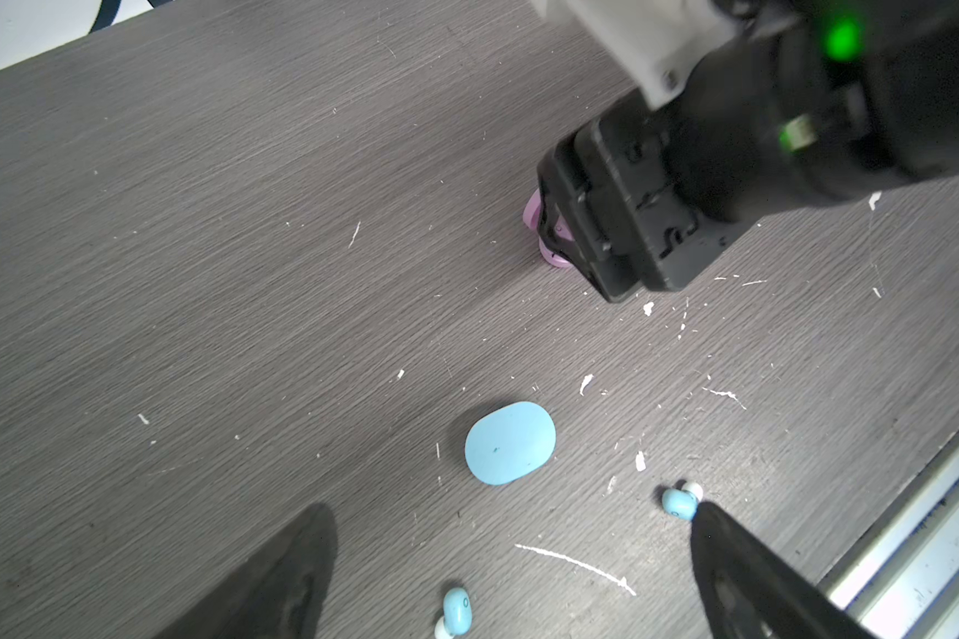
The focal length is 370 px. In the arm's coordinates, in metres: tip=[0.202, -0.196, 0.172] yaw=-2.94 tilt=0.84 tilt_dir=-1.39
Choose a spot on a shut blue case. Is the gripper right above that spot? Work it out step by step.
Shut blue case: at (509, 442)
Where the gripper would land: (501, 491)
Error right in the image ≈ 0.005 m
Error up in the image ≈ 0.028 m
Image right, in the arm's axes = (cos(yaw), sin(yaw)) = (cos(-2.94), sin(-2.94)) = (-0.980, -0.200)
Image up, in the arm's axes = (-sin(yaw), cos(yaw)) = (0.200, -0.980)
Move = error right × image right + error up × image up = 0.005 × (-0.980, -0.200) + 0.028 × (0.200, -0.980) = (0.001, -0.028) m
Goal = tip + move = (0.202, -0.196) + (0.001, -0.028) = (0.203, -0.224) m
Distance to move = √(0.001² + (-0.028)²) = 0.028 m
Lined up (within 0.02 m)? 0.028 ≥ 0.02, so no
